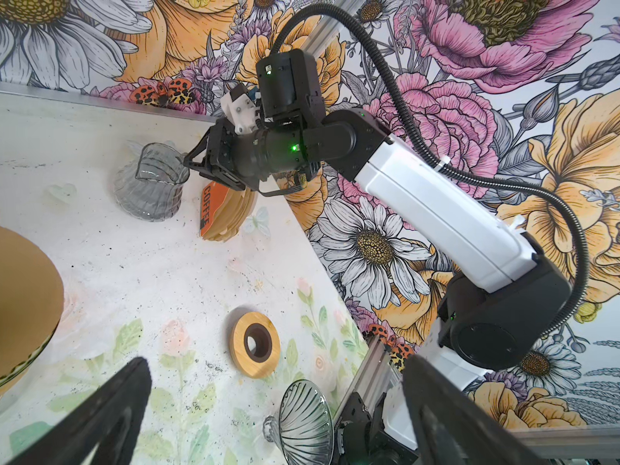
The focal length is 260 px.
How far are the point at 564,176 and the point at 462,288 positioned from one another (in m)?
0.395

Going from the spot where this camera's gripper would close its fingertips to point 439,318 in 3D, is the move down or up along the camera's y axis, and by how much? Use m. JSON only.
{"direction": "down", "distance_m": 0.054}

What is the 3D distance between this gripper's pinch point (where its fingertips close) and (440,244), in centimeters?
26.5

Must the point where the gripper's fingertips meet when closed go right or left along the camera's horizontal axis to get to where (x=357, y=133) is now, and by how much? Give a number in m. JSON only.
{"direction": "right", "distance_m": 0.061}

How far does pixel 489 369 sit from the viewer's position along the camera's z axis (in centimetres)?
31.4

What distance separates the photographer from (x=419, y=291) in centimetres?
72.4

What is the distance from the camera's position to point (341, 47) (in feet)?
2.237

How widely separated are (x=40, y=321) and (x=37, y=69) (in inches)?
18.72

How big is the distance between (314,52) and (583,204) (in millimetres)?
658

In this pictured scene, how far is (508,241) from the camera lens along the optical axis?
0.938 feet

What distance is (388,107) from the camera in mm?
663

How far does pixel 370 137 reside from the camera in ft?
0.925

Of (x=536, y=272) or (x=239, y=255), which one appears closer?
(x=536, y=272)

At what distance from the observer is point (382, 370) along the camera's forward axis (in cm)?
73.6

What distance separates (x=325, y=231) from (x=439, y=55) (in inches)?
18.84

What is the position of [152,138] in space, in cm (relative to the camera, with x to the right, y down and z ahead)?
(-33.0, -18.4, 50.4)

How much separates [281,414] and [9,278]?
0.381 metres

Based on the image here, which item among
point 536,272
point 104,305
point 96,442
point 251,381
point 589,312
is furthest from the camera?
point 589,312

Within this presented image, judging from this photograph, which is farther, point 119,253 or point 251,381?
point 251,381

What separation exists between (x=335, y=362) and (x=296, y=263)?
23.0 cm

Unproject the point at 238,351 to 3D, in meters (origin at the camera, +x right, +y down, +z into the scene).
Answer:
(-0.117, 0.178, 0.414)

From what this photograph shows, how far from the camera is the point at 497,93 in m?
0.566

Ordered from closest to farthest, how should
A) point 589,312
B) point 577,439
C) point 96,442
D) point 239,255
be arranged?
point 96,442, point 239,255, point 589,312, point 577,439

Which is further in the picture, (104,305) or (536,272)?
(104,305)

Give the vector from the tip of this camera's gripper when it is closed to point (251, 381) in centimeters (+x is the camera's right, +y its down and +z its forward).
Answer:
(-8.8, 18.6, 34.3)

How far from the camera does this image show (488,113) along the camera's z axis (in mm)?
580

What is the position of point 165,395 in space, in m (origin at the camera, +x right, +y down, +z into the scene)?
(-0.194, 0.204, 0.335)
